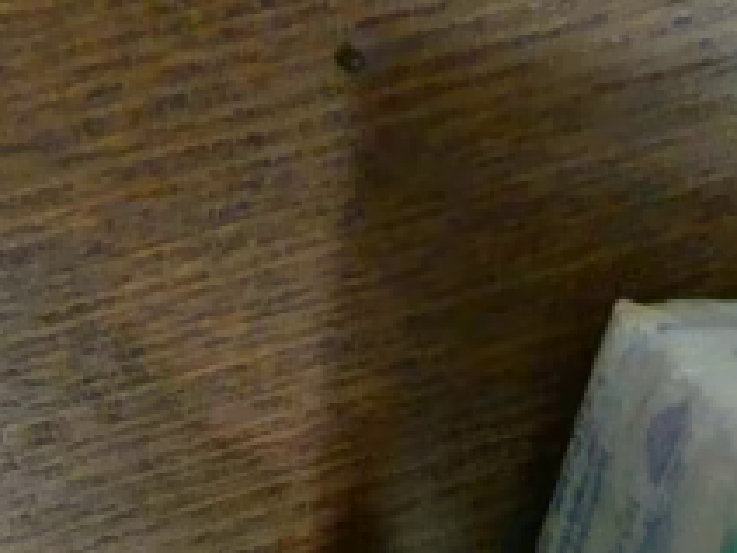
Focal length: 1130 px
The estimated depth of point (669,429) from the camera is 7.3 cm.
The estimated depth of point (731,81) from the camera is 7.6 cm.
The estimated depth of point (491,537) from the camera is 9.4 cm.
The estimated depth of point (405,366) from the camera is 8.3 cm.
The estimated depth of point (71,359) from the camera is 7.7 cm.
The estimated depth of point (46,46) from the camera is 6.5 cm.
